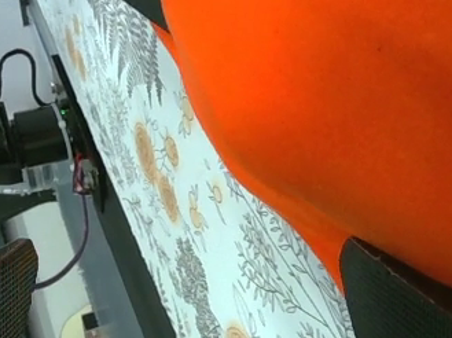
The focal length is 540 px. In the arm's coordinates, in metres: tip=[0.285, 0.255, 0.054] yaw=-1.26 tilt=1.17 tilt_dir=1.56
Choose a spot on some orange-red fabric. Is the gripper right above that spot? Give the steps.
Orange-red fabric: pixel (400, 18)
Going straight down, the gripper lands at: (295, 218)
Offset right in the image ≈ 0.032 m
Offset up in the image ≈ 0.070 m
Image right, in the arm's axes = (cos(yaw), sin(yaw)) = (cos(-1.26), sin(-1.26)) = (0.306, -0.952)
Image up, in the arm's axes = (-sin(yaw), cos(yaw)) = (0.952, 0.306)
Move = offset right * image right + offset up * image up = 0.032 * (0.306, -0.952) + 0.070 * (0.952, 0.306) = (0.076, -0.009) m
Goal = tip + move = (0.285, 0.255) + (0.076, -0.009) = (0.361, 0.246) m
Length of the move = sqrt(0.076^2 + (-0.009)^2) = 0.077 m
Lined up (within 0.02 m)? 0.077 >= 0.02, so no
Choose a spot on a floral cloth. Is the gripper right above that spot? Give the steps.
Floral cloth: pixel (256, 309)
Going straight down, the gripper lands at: (295, 218)
Offset right in the image ≈ -0.036 m
Offset up in the image ≈ -0.079 m
Image right, in the arm's axes = (cos(yaw), sin(yaw)) = (cos(-1.26), sin(-1.26)) = (0.306, -0.952)
Image up, in the arm's axes = (-sin(yaw), cos(yaw)) = (0.952, 0.306)
Move = offset right * image right + offset up * image up = -0.036 * (0.306, -0.952) + (-0.079) * (0.952, 0.306) = (-0.086, 0.010) m
Goal = tip + move = (0.285, 0.255) + (-0.086, 0.010) = (0.199, 0.265) m
Length of the move = sqrt((-0.086)^2 + 0.010^2) = 0.087 m
Lined up (within 0.02 m)? 0.087 >= 0.02, so no
